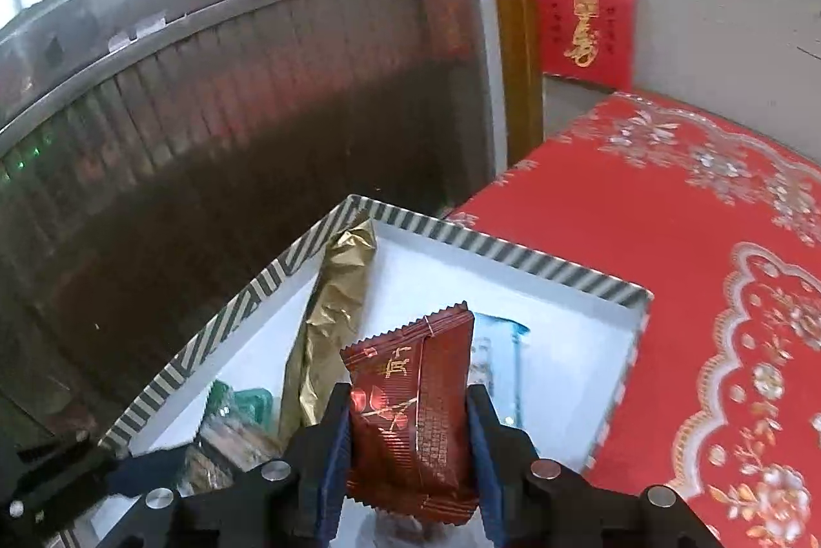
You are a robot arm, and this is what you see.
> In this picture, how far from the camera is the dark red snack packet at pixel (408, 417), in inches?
Roughly 3.9 in.
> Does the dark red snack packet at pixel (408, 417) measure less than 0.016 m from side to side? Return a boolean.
false
